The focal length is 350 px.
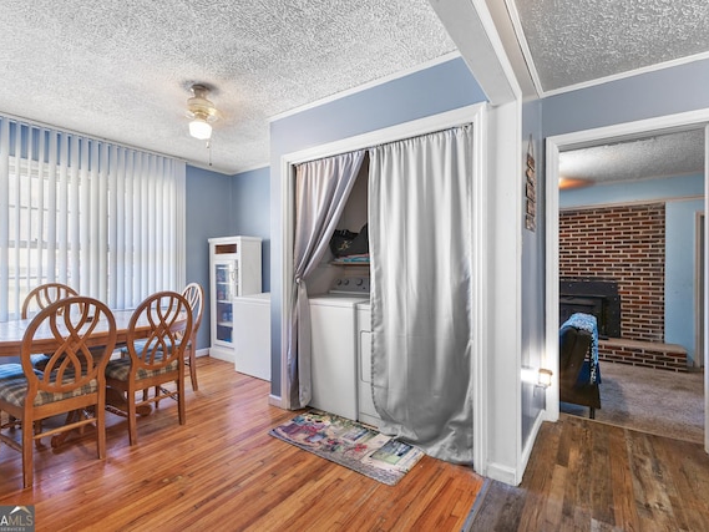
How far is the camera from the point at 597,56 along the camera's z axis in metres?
2.13

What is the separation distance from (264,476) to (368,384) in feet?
2.98

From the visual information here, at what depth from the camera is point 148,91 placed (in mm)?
2629

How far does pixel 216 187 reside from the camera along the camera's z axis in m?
4.86

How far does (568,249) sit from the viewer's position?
531 cm

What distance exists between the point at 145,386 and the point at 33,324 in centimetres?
81

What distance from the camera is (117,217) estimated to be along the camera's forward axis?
12.3 ft

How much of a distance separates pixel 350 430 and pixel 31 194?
3.47 m

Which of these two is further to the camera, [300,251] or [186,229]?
[186,229]

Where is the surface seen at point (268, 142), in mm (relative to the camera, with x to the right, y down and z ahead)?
(-929, -1335, 3805)

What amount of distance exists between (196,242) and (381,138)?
127 inches

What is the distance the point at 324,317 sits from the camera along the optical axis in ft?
9.10

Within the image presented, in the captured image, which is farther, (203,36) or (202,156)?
(202,156)

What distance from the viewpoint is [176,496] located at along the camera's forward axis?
1.80m

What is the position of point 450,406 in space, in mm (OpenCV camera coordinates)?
(576, 844, 2108)

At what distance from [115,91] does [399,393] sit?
3.00 metres

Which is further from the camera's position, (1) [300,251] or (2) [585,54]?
(1) [300,251]

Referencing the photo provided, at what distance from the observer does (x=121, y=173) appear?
12.4ft

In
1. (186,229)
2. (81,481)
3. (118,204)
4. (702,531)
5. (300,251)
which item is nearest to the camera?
(702,531)

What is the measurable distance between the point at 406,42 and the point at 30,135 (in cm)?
341

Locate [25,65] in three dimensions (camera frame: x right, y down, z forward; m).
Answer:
(-2.13, -1.30, 2.27)

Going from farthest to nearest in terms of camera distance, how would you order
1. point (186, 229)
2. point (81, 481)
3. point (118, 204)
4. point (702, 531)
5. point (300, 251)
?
point (186, 229)
point (118, 204)
point (300, 251)
point (81, 481)
point (702, 531)

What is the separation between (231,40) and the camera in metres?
2.02
